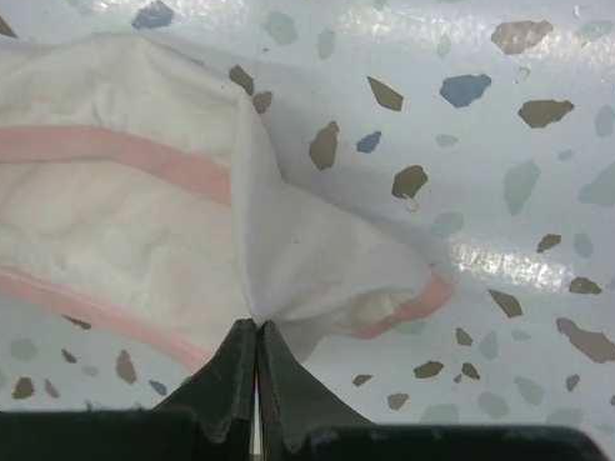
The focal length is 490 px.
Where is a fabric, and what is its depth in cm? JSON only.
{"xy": [94, 179], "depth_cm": 22.9}
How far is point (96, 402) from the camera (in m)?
0.29
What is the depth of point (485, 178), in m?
0.20
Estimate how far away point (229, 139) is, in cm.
21.3
